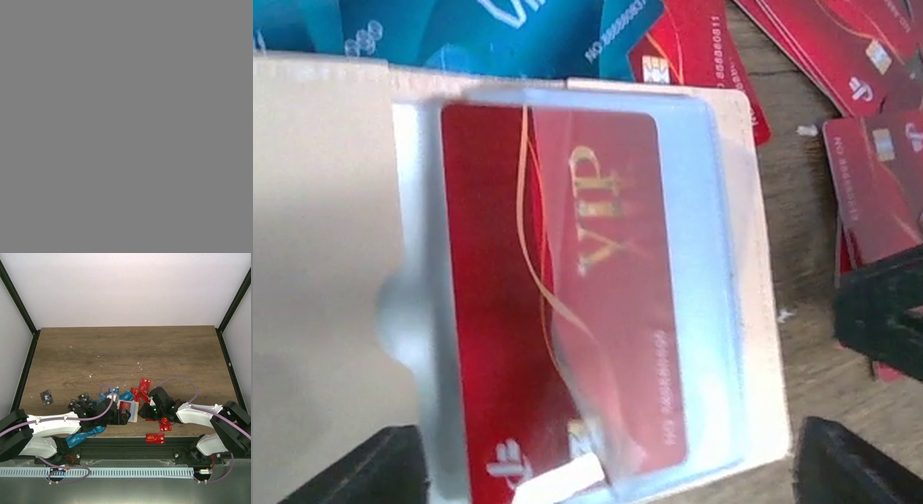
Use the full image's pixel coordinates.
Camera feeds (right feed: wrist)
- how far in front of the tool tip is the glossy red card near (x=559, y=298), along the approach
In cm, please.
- Around 4.3 cm to go.
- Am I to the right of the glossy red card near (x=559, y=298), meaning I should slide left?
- yes
